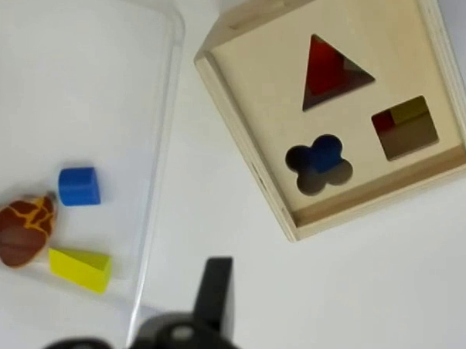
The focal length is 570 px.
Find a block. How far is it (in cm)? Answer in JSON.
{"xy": [79, 265], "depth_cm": 53.5}
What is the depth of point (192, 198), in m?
0.519
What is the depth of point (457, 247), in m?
0.550
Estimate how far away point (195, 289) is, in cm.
56.9
